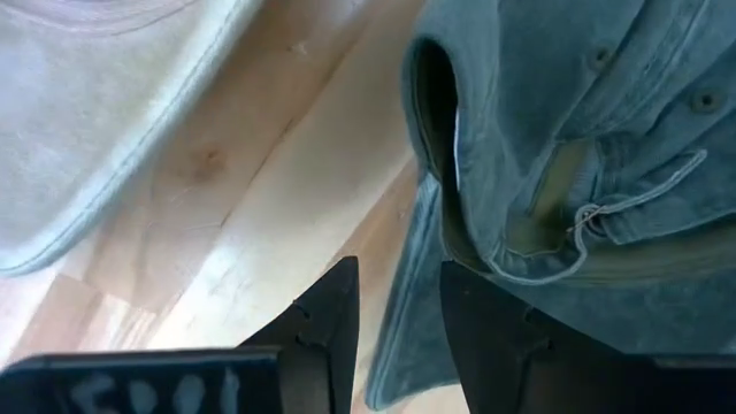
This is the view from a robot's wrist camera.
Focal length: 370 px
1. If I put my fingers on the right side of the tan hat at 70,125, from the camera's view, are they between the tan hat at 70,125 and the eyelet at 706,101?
yes
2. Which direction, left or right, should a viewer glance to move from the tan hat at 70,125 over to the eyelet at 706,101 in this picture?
right
